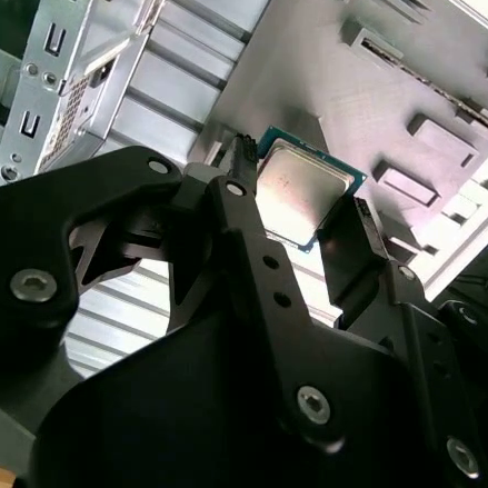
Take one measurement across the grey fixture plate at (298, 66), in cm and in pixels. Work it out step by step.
Real span ≈ 21.4 cm
Edges: (253, 39), (482, 162)
Span in pixels = sqrt((482 - 253)^2 + (162 - 39)^2) = 260 px
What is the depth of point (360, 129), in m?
0.35
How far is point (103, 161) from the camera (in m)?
0.10
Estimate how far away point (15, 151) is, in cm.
18.5
